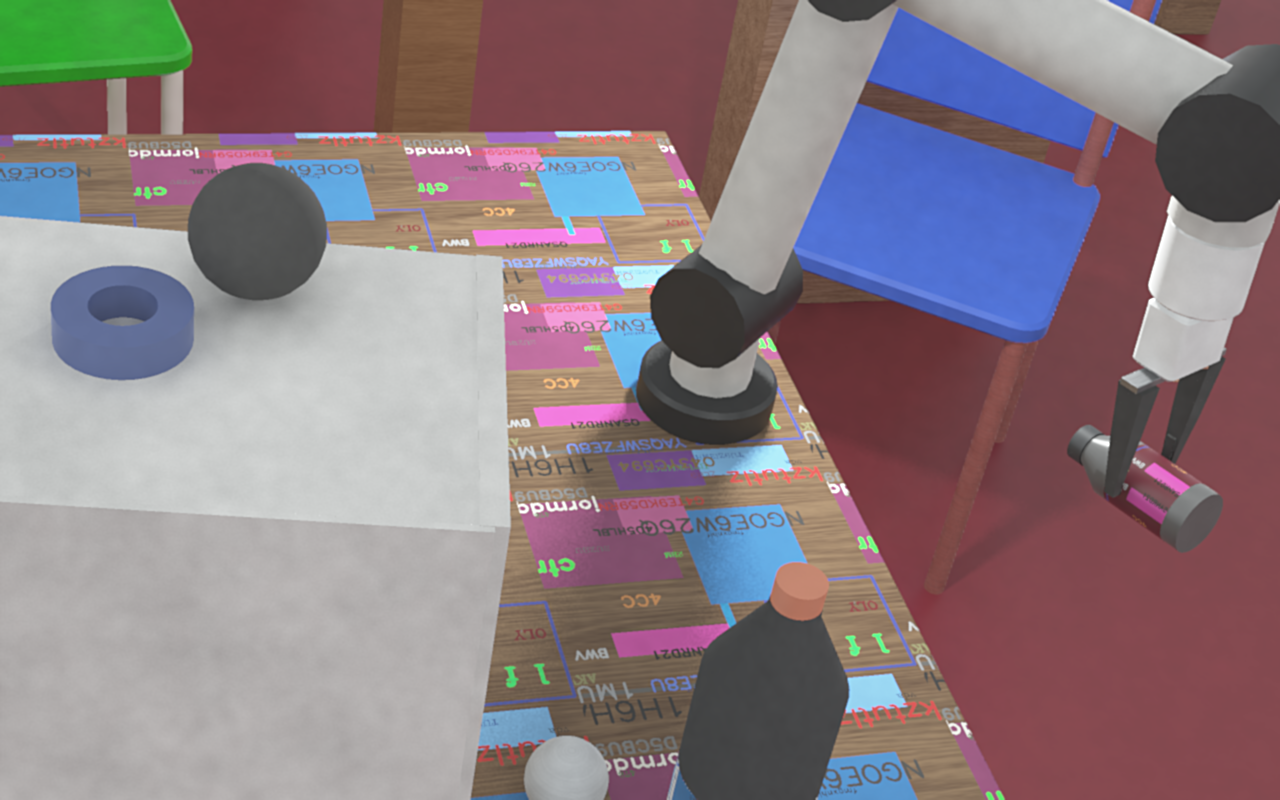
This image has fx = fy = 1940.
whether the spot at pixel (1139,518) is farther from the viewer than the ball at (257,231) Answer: yes
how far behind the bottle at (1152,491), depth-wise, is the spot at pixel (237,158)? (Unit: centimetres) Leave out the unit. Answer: 44
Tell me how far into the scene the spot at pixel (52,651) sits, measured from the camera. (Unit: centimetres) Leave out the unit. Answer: 87
